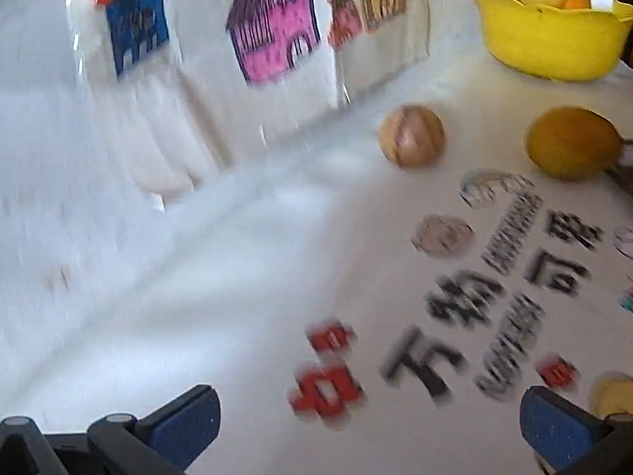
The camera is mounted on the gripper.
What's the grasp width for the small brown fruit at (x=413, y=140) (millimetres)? About 48 mm, judging by the image.
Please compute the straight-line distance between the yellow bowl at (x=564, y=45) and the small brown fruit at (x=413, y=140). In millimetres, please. I get 248 mm.
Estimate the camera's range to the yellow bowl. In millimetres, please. 421 mm.
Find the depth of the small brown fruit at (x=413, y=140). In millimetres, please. Roughly 321 mm from the viewpoint.
